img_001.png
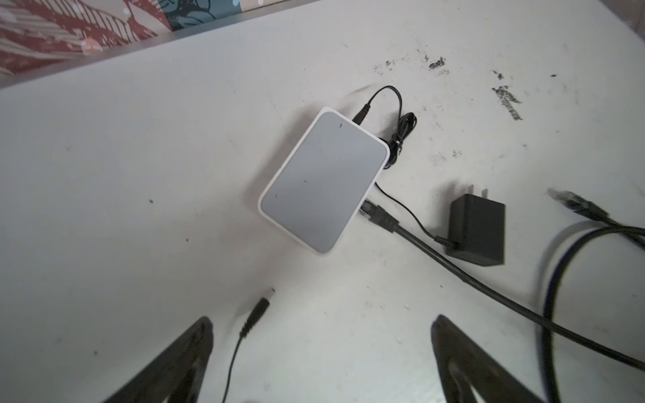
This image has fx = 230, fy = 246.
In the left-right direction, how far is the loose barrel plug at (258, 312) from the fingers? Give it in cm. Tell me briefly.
From here, 4.4 cm to the left.
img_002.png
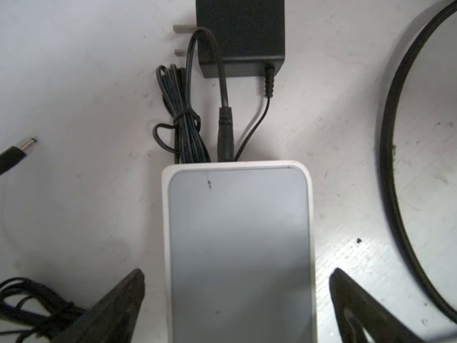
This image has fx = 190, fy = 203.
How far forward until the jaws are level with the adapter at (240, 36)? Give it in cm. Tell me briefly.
It's 6.3 cm.
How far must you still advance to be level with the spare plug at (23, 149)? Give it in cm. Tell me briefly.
Roughly 5.6 cm ahead of the tips.
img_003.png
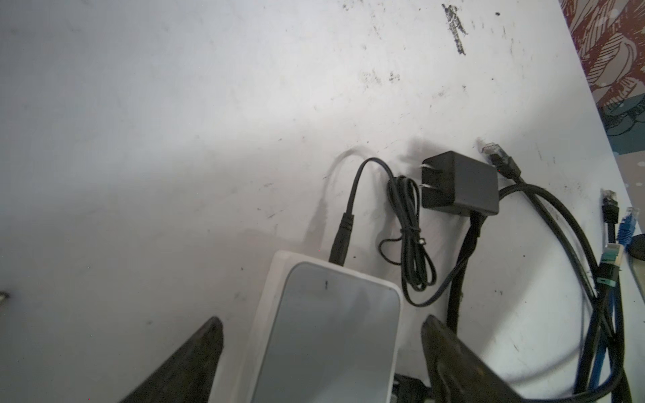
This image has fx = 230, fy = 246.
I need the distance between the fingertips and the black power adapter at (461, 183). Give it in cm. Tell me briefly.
Around 12.0 cm, I'd say.
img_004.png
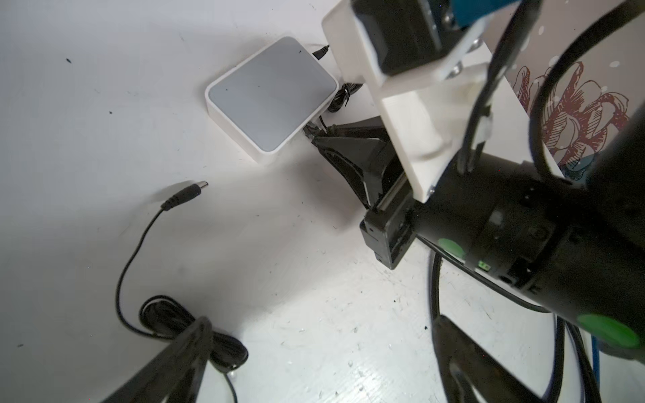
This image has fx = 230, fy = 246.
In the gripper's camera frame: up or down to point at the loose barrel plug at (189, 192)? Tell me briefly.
The answer is up.
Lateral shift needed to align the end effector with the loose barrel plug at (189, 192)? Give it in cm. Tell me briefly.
It comes to 8.9 cm to the left.
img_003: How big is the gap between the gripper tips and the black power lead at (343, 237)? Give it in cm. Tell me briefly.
My estimate: 4.9 cm.
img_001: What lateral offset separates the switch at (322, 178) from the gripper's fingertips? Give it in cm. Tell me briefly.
Estimate: 0.4 cm to the right.
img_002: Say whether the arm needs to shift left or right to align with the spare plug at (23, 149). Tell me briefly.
Left!
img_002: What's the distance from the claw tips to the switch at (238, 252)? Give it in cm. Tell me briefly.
My estimate: 1.4 cm.
